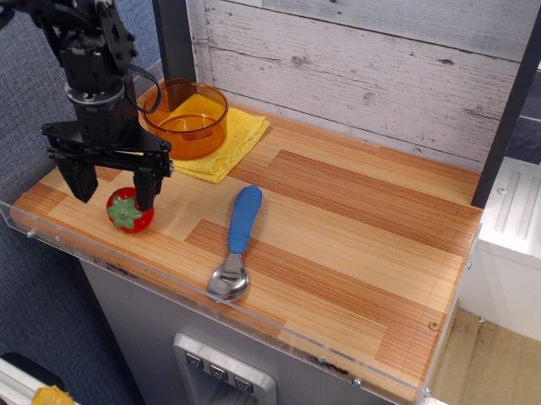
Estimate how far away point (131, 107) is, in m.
0.402
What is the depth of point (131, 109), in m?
0.402
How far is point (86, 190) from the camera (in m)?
0.437
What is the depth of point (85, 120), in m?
0.373
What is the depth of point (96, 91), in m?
0.354
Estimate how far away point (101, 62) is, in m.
0.338
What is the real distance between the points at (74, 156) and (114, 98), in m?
0.076
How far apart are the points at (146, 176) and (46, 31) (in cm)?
12.4
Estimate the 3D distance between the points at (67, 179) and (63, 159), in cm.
2.2
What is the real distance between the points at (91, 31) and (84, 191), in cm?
14.0
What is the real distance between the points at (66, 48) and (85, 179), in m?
0.129
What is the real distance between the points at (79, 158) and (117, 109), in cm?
6.4
